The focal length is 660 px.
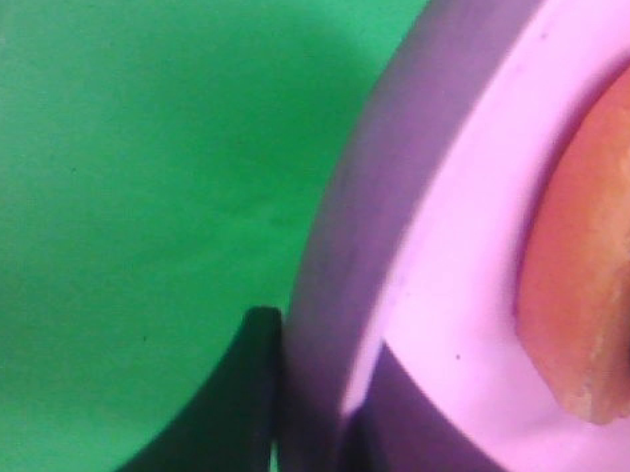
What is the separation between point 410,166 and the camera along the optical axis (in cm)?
7.9

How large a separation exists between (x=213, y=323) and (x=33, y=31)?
15.7cm

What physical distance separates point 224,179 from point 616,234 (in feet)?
0.628

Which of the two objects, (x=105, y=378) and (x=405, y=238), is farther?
(x=105, y=378)

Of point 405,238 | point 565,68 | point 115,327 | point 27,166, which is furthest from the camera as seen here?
point 115,327

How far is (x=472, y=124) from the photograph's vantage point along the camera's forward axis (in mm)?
75

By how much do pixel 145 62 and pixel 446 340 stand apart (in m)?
0.168

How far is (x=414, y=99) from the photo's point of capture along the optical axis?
82 mm

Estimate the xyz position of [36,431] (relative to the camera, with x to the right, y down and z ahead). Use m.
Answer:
(-0.114, 0.080, 0.282)

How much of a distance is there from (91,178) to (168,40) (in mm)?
62

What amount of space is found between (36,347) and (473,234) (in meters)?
0.197

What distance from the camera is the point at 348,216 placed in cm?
8.6

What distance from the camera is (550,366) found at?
15.5 centimetres

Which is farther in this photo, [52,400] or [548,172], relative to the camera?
[52,400]

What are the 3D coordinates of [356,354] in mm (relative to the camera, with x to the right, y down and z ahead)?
(5, 14, 83)

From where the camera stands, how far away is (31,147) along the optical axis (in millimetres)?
238

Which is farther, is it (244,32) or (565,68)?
(244,32)

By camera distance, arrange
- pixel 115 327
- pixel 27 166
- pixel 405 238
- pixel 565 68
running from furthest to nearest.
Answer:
pixel 115 327
pixel 27 166
pixel 565 68
pixel 405 238

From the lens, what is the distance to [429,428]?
8.3 cm

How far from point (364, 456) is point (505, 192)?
81mm

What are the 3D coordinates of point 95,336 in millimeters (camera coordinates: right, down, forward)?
(-93, 42, 285)

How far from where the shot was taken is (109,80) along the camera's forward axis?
0.247 meters

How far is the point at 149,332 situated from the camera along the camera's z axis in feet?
0.993
